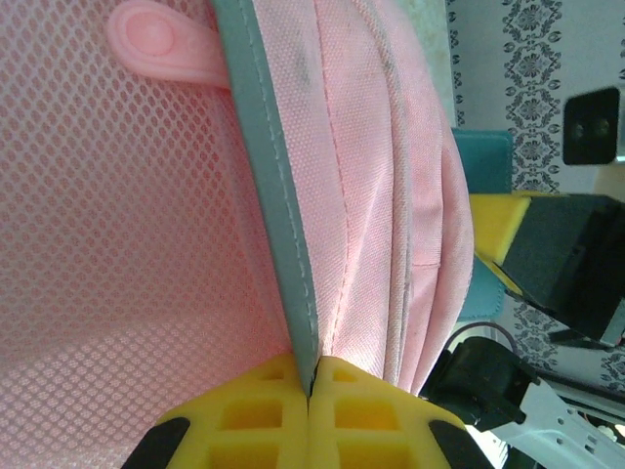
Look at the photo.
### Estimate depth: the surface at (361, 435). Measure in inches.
roughly 2.4 in

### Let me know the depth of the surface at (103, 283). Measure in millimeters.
roughly 90 mm

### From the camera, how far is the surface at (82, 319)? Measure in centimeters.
roughly 8.9 cm

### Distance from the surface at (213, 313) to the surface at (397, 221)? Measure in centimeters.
roughly 6.5 cm

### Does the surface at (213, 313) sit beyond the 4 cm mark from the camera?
yep

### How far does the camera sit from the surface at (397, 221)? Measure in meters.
roughly 0.127 m

